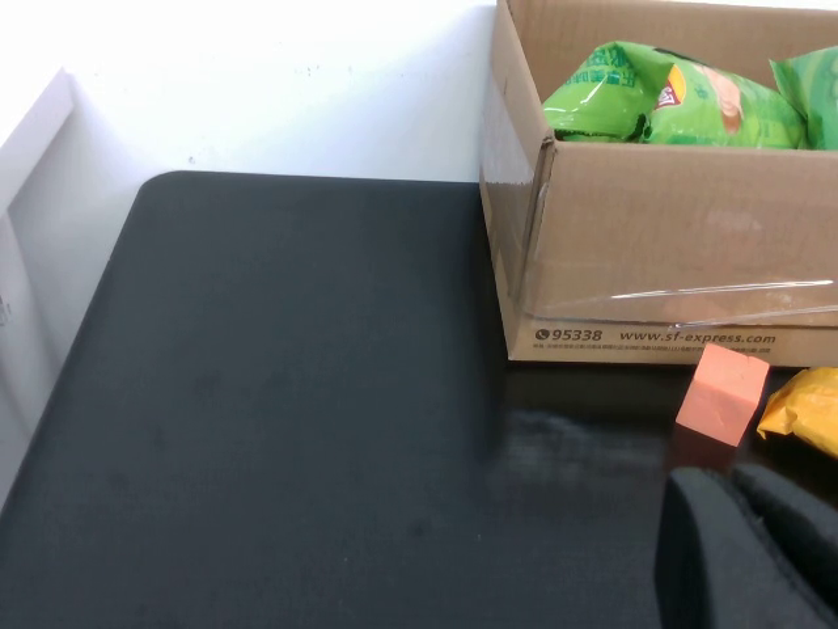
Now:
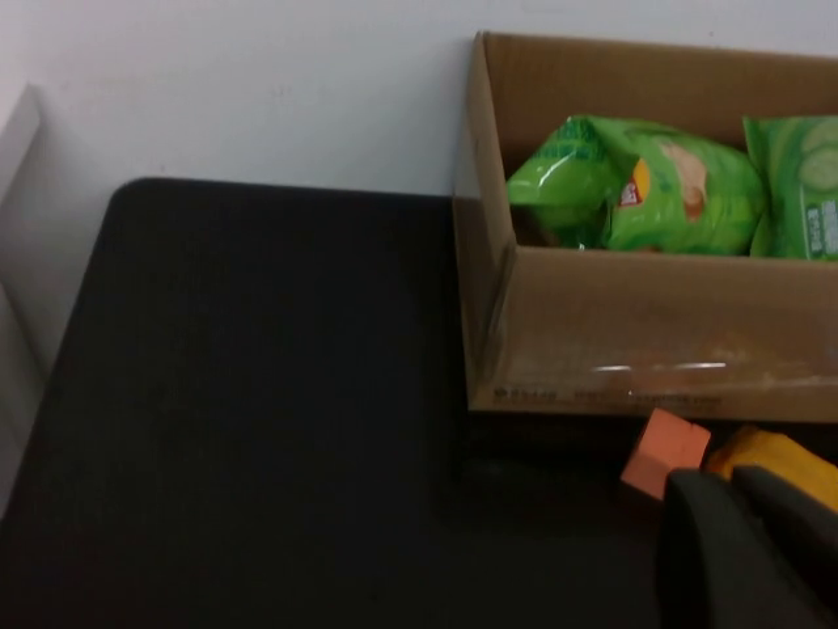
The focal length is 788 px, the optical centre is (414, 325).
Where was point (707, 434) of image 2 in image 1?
[766, 365]
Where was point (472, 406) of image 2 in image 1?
[512, 356]
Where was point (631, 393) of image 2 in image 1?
[680, 327]
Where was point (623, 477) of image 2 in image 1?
[679, 419]
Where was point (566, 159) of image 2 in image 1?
[597, 85]
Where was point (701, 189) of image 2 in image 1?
[736, 105]
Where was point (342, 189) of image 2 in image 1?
[367, 176]
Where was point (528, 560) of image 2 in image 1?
[583, 491]
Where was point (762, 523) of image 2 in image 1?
on the gripper
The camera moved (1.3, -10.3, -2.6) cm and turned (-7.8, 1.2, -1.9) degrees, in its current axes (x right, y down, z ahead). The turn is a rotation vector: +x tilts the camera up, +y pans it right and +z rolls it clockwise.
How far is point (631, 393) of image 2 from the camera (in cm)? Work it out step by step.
Same point in image 1: (680, 327)
Lens distortion: small
Corrected for the turn = (680, 327) rotated by (7.8, -1.2, 1.9) degrees = (665, 228)
Parallax in y = 228 - 393 = -165 px
Pixels from centre = 228 - 325 = -97 px
Depth = (focal length * move down - pixels from centre * move ahead) / parallax = (788 * (-10.3) - (-97) * (-2.6)) / (-165) = (-8116.4 - 252.2) / (-165) = -8368.6 / (-165) = 50.7 cm
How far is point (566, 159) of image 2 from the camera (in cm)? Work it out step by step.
Same point in image 1: (597, 85)
Lens distortion: small
Corrected for the turn = (597, 85) rotated by (7.8, -1.2, 1.9) degrees = (599, -30)
Parallax in y = -30 - 159 = -189 px
Pixels from centre = -30 - 325 = -355 px
Depth = (focal length * move down - pixels from centre * move ahead) / parallax = (788 * (-10.3) - (-355) * (-2.6)) / (-189) = (-8116.4 - 923) / (-189) = -9039.4 / (-189) = 47.8 cm
